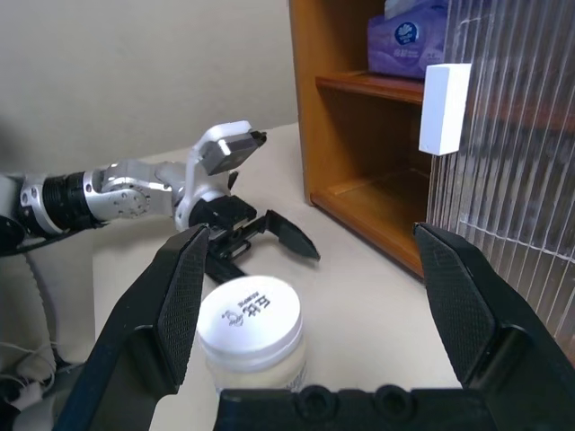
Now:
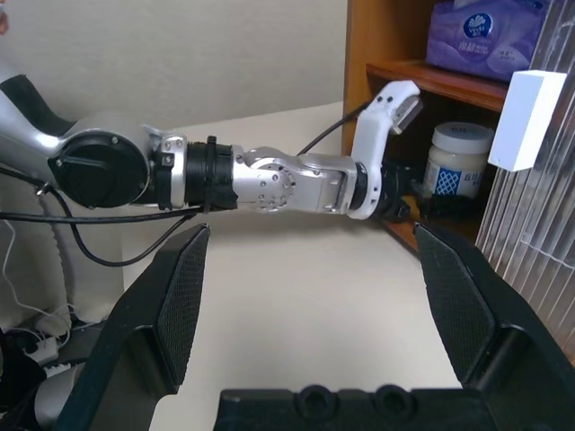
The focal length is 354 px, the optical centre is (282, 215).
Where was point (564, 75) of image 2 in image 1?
[469, 65]
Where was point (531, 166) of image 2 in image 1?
[456, 150]
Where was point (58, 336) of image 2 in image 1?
[42, 380]
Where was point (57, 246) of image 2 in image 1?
[37, 286]
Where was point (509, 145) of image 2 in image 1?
[433, 132]
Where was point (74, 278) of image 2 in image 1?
[57, 318]
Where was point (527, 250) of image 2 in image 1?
[466, 228]
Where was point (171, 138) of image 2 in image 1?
moved
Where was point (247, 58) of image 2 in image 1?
[218, 87]
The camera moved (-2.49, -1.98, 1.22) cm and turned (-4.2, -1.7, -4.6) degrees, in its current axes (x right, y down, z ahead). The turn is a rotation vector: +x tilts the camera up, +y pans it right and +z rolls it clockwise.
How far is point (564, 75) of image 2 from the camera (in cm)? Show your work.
Same point in image 1: (469, 65)
Lens distortion: small
Without the rotation = (469, 65) rotated by (4.2, 1.7, 4.6) degrees = (502, 47)
Shift in x = 502 - 564 = -62 px
Pixels from centre = 502 - 282 = 220 px
Depth = (focal length * move right - pixels from centre * move ahead) / shift = (354 * (-2.49) - 220 * 1.22) / (-62) = (-881.46 - 268.4) / (-62) = -1149.86 / (-62) = 18.5 cm
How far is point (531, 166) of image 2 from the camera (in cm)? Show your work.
Same point in image 1: (456, 150)
Lens distortion: small
Without the rotation = (456, 150) rotated by (4.2, 1.7, 4.6) degrees = (478, 137)
Shift in x = 478 - 531 = -53 px
Pixels from centre = 478 - 282 = 196 px
Depth = (focal length * move right - pixels from centre * move ahead) / shift = (354 * (-2.49) - 196 * 1.22) / (-53) = (-881.46 - 239.12) / (-53) = -1120.58 / (-53) = 21.1 cm
